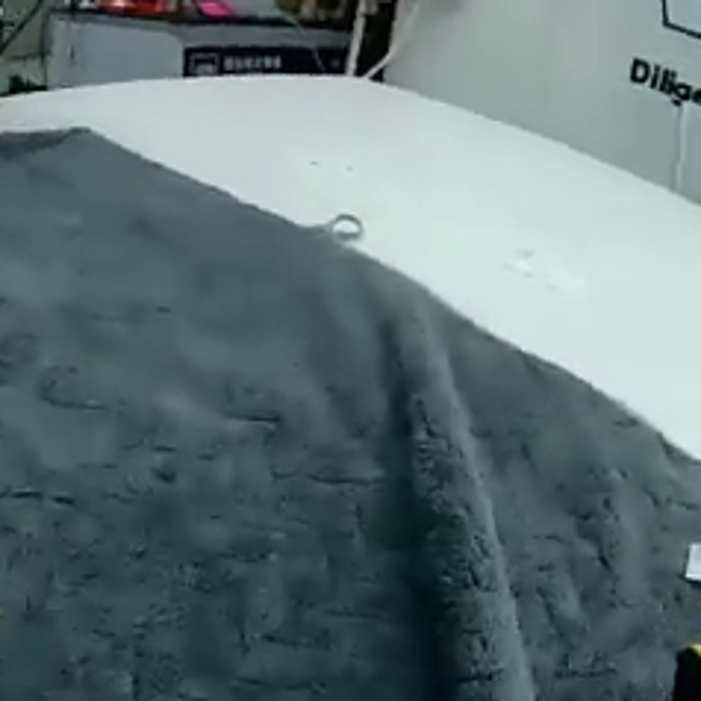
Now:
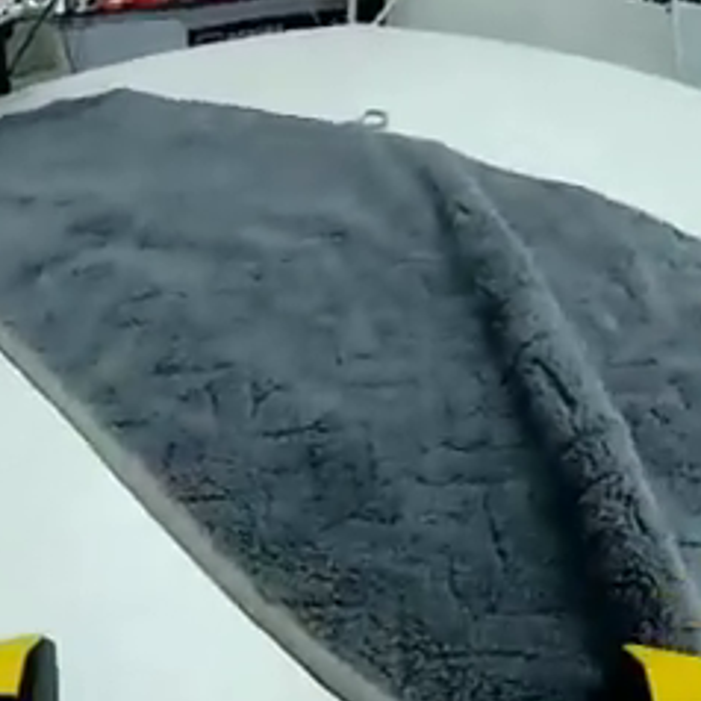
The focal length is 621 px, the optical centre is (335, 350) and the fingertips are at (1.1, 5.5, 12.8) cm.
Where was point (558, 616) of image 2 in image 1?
out of view
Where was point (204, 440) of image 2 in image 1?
out of view
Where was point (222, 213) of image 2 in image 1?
[143, 356]
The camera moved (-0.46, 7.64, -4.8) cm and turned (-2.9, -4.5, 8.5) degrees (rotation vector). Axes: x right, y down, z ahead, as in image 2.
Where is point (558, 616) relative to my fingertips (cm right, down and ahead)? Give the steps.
Same point in image 1: out of view, so can't triangulate
Estimated depth ≈ 13.8 cm
Right of the camera ≈ 5.5 cm
Down from the camera ≈ 6.7 cm
Offset = (right, down, depth) - fingertips = (5.5, 6.7, 13.8) - (1.1, 5.5, 12.8) = (4.4, 1.2, 1.0) cm
Would the fingertips close on that exact spot? maybe
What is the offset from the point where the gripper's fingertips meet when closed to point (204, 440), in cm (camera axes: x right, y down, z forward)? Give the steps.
Same point in image 1: out of view, so can't triangulate
Estimated depth ≈ 19.6 cm
Right of the camera = (x - centre x) × depth / focal length = (204 - 335) × 19.6 / 621 = -4.1 cm
Down from the camera = (y - centre y) × depth / focal length = (440 - 350) × 19.6 / 621 = 2.8 cm
Offset = (right, down, depth) - fingertips = (-4.1, 2.8, 19.6) - (1.1, 5.5, 12.8) = (-5.2, -2.7, 6.8) cm
Would the fingertips close on that exact spot? no
